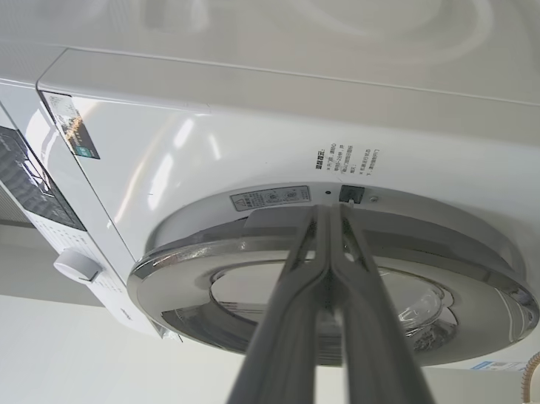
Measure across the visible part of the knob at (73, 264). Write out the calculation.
True size ≈ 4.9 cm
Endpoints: (58, 256), (95, 277)
Apparent size = √((95 - 58)² + (277 - 256)²) = 43 px
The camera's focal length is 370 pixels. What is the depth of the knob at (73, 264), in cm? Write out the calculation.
Depth = focal length × true size / apparent size = 370 × 4.9 / 43 = 42.2 cm
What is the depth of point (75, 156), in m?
0.288
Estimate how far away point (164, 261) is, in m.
0.298
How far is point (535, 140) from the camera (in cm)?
24.7
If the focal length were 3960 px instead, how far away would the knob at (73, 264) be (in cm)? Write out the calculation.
Depth = focal length × true size / apparent size = 3960 × 4.9 / 43 = 451.3 cm
